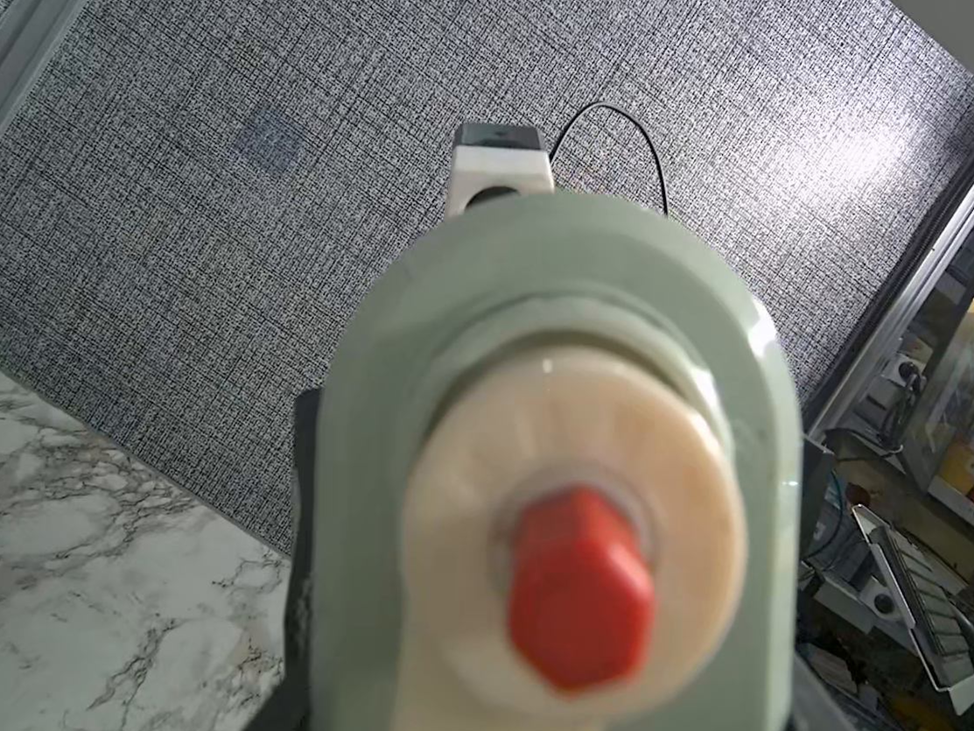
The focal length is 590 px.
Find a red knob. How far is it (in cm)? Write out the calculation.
Pixel: (576, 589)
Edge pixels: (511, 584), (655, 596)
Size in the image = √((655 - 511)² + (596 - 584)²) = 144 px
Actual size ≈ 1.3 cm
Distance = focal length × actual size / size in the image = 590 × 1.3 / 144 = 5.3 cm
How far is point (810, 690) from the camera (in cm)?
8.1
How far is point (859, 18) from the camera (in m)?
0.708
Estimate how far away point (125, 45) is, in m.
0.661
